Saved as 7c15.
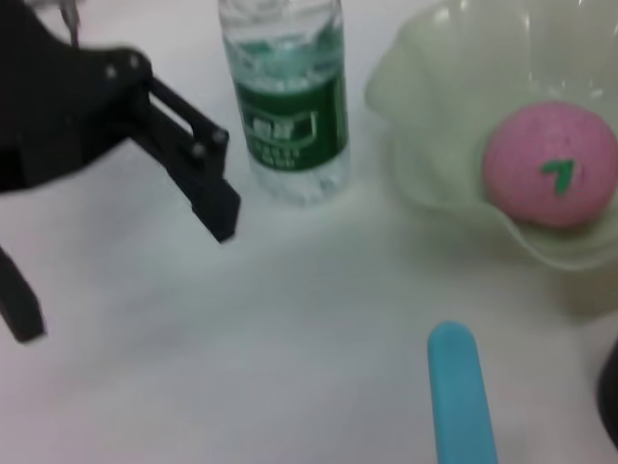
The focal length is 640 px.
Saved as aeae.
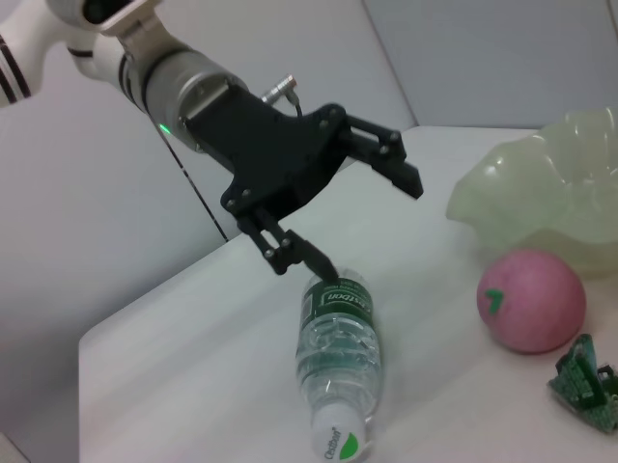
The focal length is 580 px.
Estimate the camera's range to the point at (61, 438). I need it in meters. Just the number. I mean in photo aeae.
0.87
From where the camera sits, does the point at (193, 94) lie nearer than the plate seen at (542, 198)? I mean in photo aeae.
yes
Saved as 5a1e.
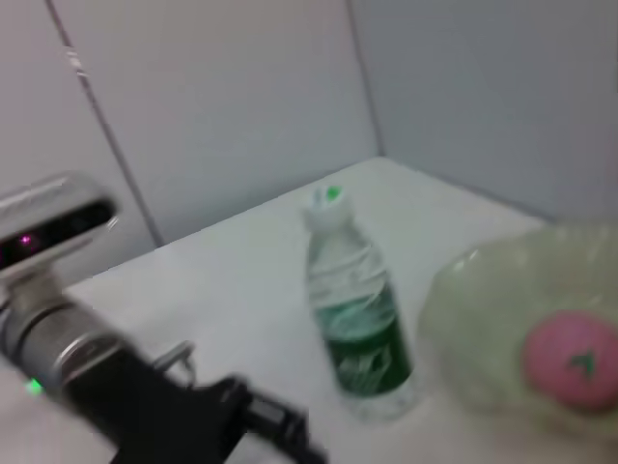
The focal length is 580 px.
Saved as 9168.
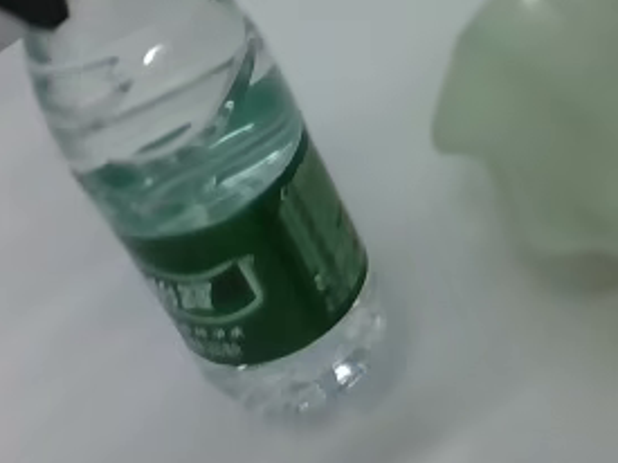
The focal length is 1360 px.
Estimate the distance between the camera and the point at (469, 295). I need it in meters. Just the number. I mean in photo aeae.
0.47
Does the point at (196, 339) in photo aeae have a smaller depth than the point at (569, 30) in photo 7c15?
no
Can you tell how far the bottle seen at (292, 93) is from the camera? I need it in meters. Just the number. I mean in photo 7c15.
0.31
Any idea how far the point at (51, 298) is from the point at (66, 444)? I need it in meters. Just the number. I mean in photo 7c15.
0.09
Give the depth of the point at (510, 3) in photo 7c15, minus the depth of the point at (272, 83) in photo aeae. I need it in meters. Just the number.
-0.47
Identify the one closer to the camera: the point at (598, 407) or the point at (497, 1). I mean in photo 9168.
point at (598, 407)
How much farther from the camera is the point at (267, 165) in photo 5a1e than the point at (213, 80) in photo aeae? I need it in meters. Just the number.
0.45
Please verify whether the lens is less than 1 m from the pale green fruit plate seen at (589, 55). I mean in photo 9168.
yes
